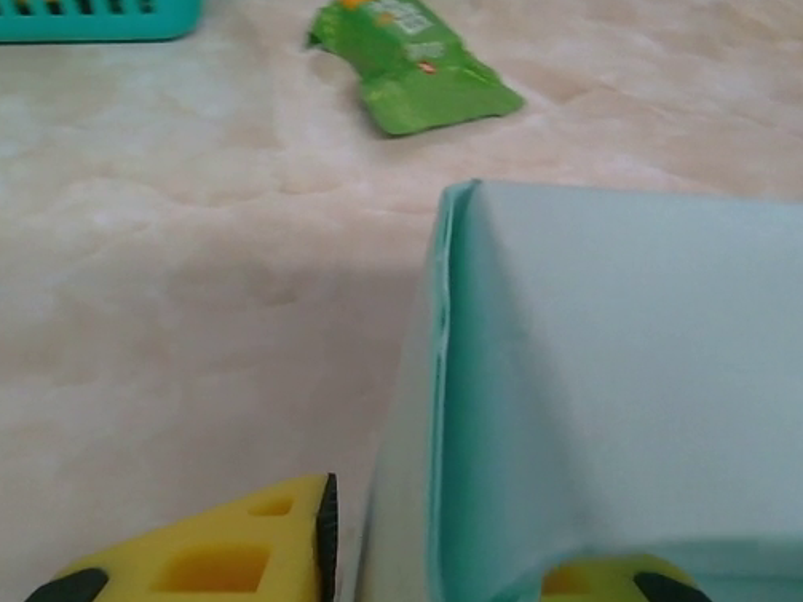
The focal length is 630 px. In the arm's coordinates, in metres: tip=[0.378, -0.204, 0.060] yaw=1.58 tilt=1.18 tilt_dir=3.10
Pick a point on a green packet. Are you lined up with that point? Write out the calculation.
Green packet: at (423, 82)
Where the gripper would land if it went straight down: (337, 595)
Offset right in the picture ≈ 0.024 m
Offset up in the picture ≈ 0.172 m
Picture right, in the arm's axes = (cos(yaw), sin(yaw)) = (cos(1.58), sin(1.58)) = (-0.009, 1.000)
Picture up, in the arm's axes = (-sin(yaw), cos(yaw)) = (-1.000, -0.009)
Move = offset right · picture right + offset up · picture up = 0.024 · (-0.009, 1.000) + 0.172 · (-1.000, -0.009) = (-0.172, 0.022) m
New position = tip + move = (0.378, -0.204) + (-0.172, 0.022) = (0.206, -0.182) m
Length of the move = √((-0.172)² + 0.022²) = 0.173 m
Lined up (within 0.02 m)? 0.173 ≥ 0.02, so no
